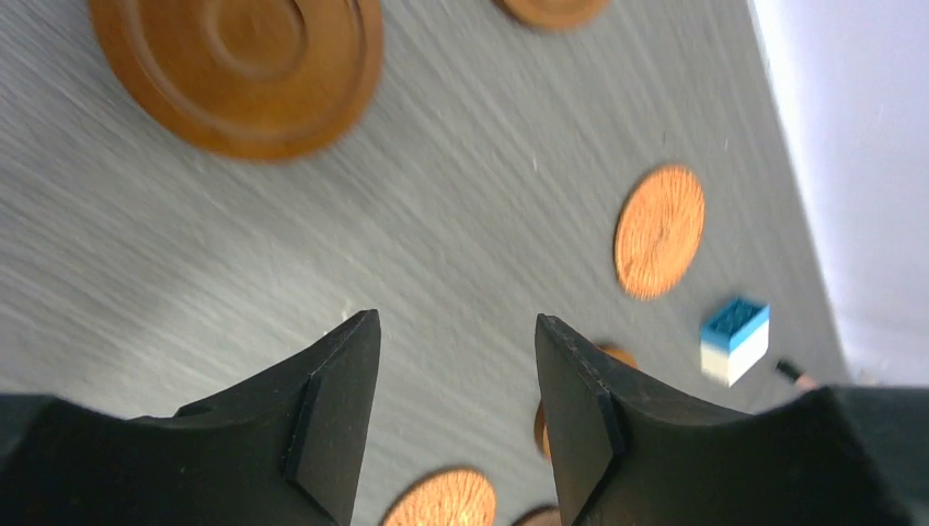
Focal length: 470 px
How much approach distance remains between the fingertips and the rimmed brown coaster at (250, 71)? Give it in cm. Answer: 10.6cm
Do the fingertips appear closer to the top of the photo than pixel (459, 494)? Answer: yes
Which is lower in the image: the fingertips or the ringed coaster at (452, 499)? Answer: the ringed coaster at (452, 499)
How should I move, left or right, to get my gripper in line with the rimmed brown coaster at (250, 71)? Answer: left
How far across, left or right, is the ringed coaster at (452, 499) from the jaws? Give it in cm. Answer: 0.5cm to the left
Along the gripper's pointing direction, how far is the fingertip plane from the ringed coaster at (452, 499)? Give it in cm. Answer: 0.5cm
